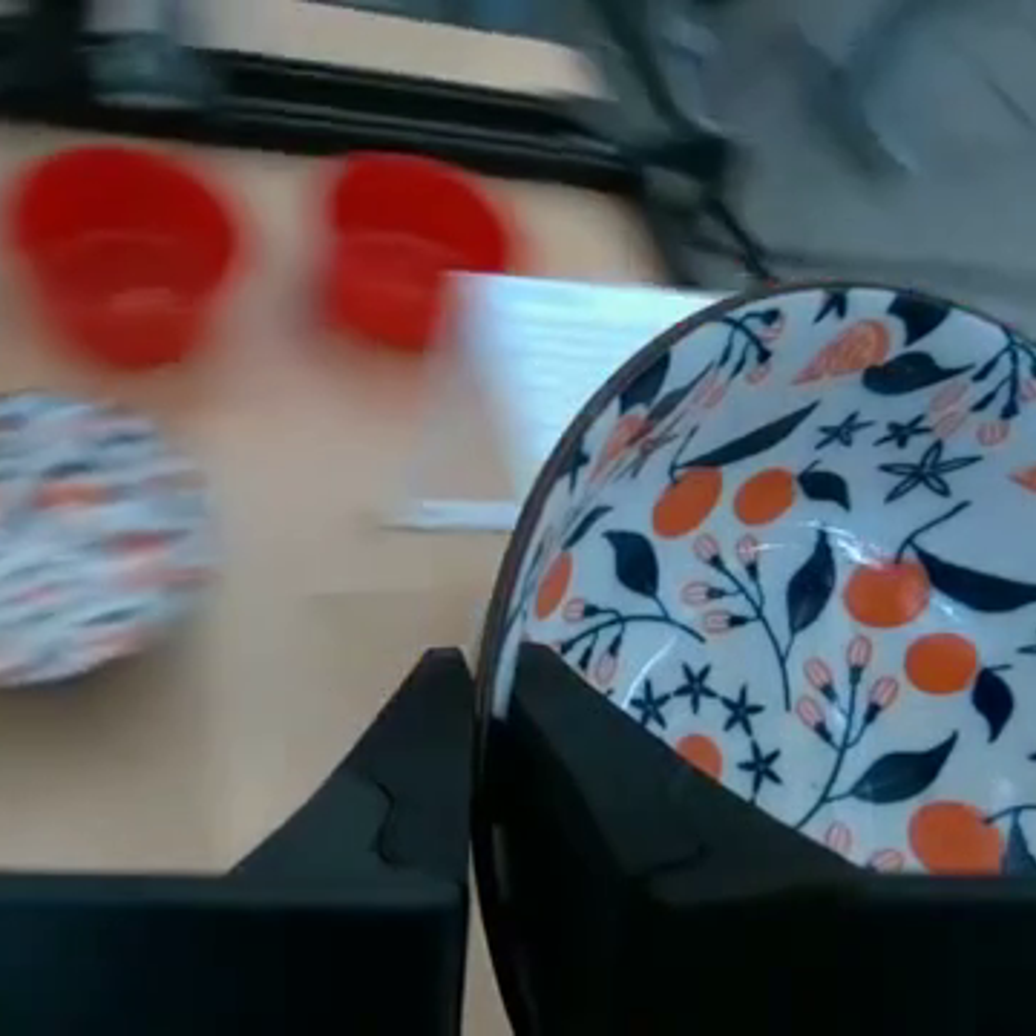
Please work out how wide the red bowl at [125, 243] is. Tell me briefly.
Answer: Close to 10.7 cm.
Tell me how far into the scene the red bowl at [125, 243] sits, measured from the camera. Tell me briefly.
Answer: 47.9 cm from the camera.
